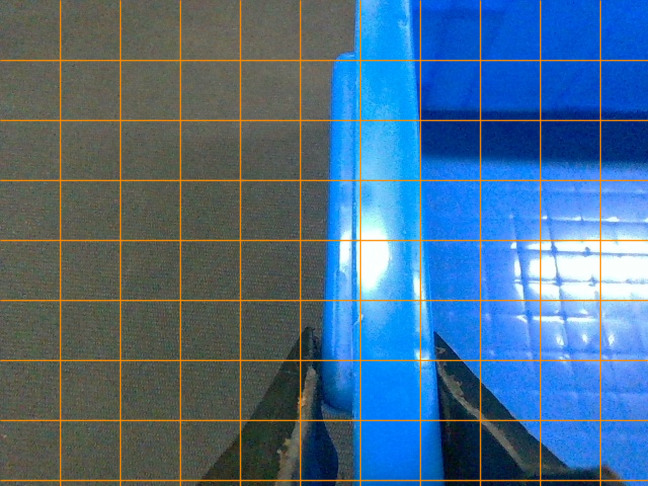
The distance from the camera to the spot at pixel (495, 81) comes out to 26.1 cm.
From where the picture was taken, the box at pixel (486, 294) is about 24.0 cm away.
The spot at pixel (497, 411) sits 7.0 cm from the camera.
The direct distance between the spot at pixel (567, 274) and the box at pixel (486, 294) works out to 5.2 cm.
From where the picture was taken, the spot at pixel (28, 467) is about 21.5 cm away.
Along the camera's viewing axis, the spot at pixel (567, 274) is 24.5 cm out.
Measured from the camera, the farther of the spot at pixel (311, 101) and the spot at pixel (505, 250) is the spot at pixel (311, 101).
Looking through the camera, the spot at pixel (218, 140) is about 30.3 cm away.
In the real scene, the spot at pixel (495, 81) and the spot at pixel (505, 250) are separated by 11.0 cm, point to point.
